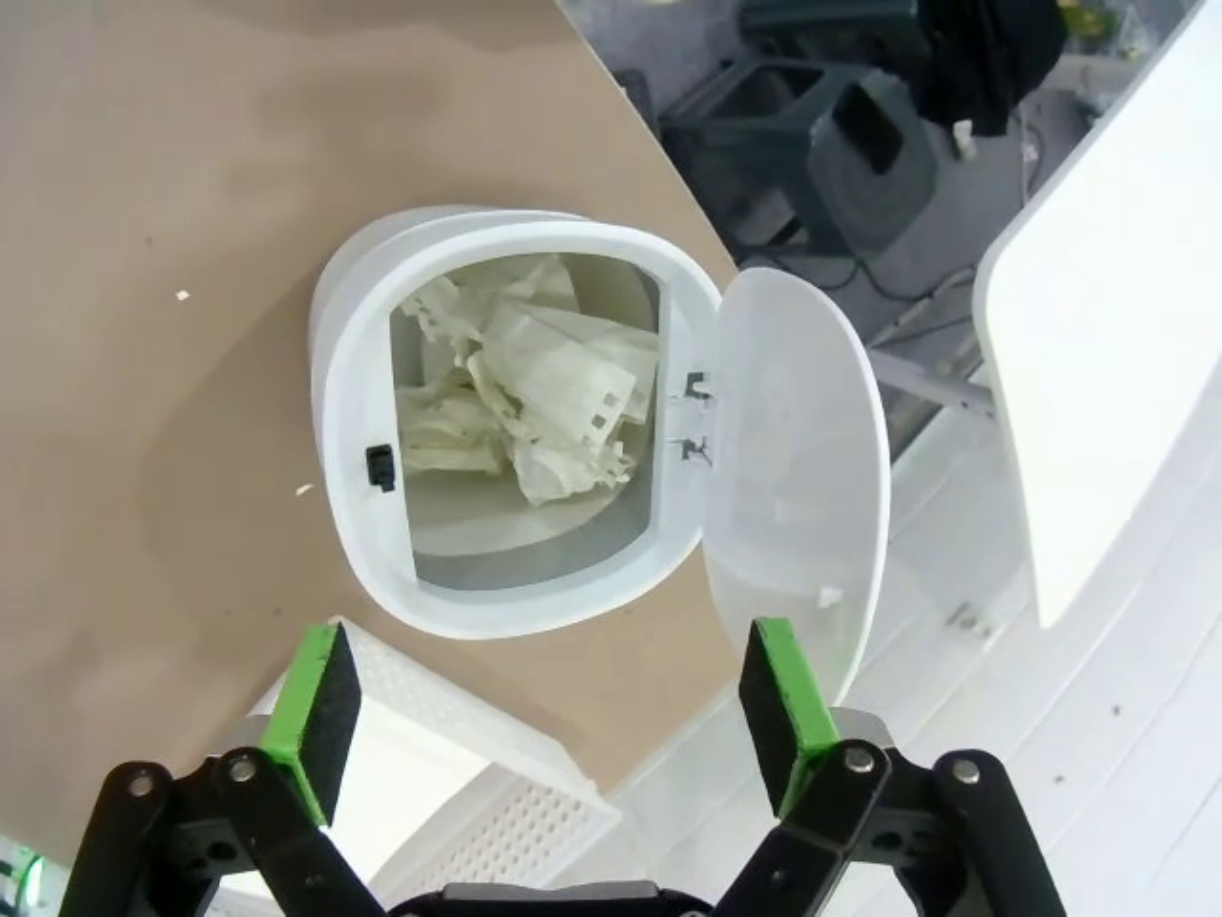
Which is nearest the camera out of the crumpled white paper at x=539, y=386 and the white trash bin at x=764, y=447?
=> The white trash bin
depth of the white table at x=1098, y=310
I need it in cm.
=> 56.0 centimeters
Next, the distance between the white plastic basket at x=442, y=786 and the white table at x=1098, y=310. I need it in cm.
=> 71.9 centimeters
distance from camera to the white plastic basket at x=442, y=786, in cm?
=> 42.1 centimeters
